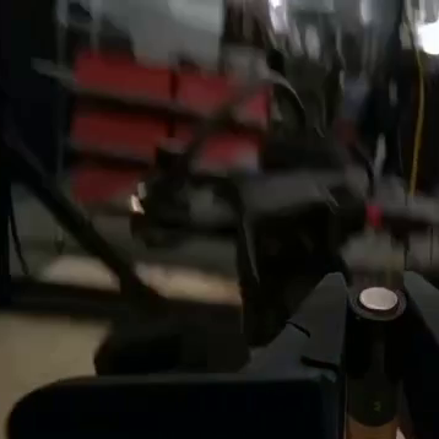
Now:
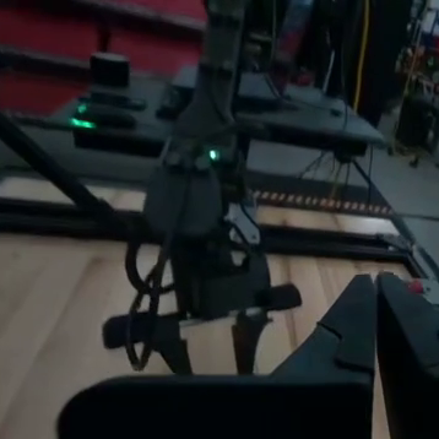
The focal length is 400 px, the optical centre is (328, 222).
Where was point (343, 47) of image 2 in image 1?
[398, 130]
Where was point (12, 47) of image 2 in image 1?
[92, 145]
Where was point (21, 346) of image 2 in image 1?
out of view
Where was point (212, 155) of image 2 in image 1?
moved
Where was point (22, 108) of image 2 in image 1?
[92, 198]
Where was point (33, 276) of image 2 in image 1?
[65, 368]
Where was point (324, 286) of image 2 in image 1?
hidden
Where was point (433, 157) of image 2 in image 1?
out of view
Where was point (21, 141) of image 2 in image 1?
[75, 219]
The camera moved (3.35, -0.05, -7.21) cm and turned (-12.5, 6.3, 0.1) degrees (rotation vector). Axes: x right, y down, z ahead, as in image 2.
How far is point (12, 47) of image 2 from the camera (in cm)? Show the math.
In image 1: (92, 145)
Lens distortion: too large to triangulate
Estimated depth ≈ 203.7 cm
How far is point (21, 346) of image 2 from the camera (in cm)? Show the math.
In image 1: out of view, so can't triangulate
Estimated depth ≈ 41.8 cm
